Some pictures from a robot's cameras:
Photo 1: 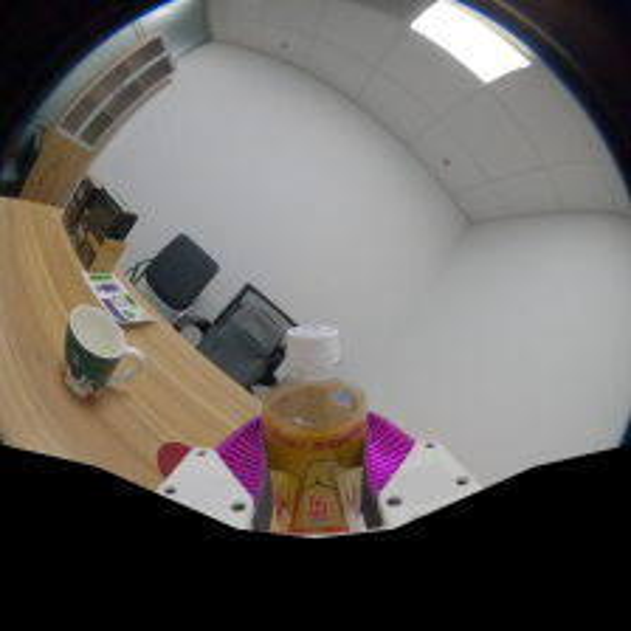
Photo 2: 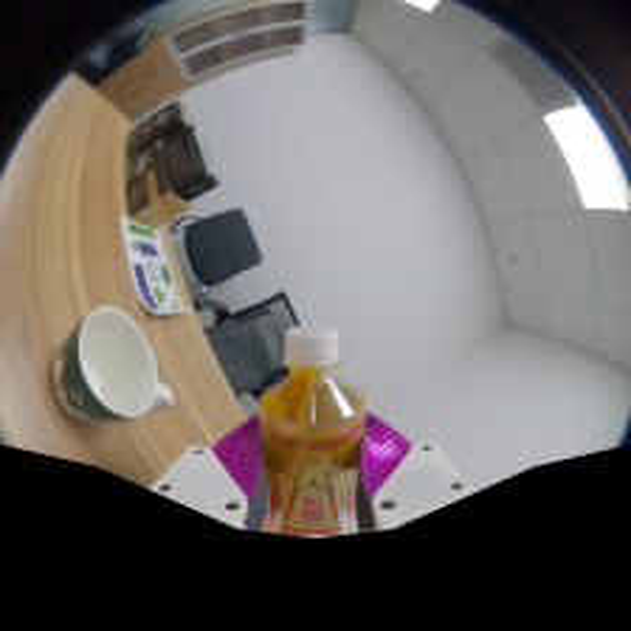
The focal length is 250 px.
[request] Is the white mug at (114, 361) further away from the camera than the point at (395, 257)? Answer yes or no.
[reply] no
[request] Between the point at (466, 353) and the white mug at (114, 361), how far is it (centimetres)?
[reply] 220.2 centimetres
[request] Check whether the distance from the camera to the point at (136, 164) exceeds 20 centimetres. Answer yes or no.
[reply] yes
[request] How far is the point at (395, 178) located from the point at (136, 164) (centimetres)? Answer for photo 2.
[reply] 164.6 centimetres
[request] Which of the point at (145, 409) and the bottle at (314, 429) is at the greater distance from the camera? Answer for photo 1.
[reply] the point at (145, 409)
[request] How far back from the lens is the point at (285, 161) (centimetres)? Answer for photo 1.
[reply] 148.1 centimetres
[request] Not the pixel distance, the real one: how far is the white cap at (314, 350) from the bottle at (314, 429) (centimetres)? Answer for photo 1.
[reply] 3.4 centimetres
